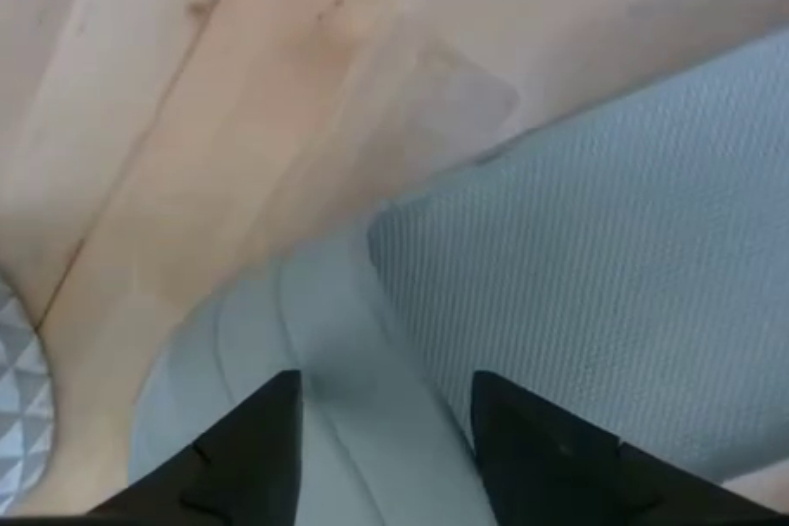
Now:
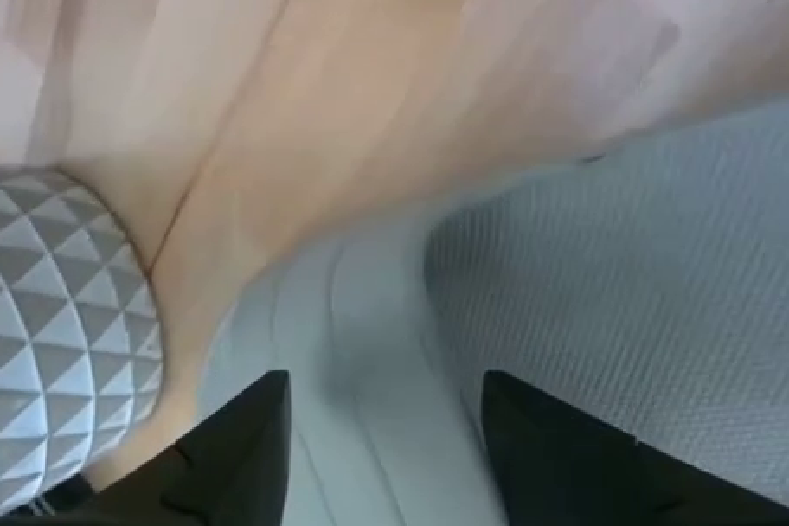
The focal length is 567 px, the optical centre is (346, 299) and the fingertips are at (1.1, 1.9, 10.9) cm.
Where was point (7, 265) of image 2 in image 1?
out of view
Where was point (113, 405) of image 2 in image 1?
[0, 470]
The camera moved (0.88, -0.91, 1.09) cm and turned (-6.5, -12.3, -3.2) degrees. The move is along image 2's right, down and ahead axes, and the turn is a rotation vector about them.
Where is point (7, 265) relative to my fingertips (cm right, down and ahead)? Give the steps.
Match in image 1: out of view, so can't triangulate
Depth ≈ 17.6 cm
Right of the camera = (x − centre x) × depth / focal length = (7 − 346) × 17.6 / 567 = -10.5 cm
Down from the camera = (y − centre y) × depth / focal length = (265 − 299) × 17.6 / 567 = -1.1 cm
Offset = (right, down, depth) − fingertips = (-10.5, -1.1, 17.6) − (1.1, 1.9, 10.9) = (-11.6, -3.0, 6.7) cm
Between the fingers? no
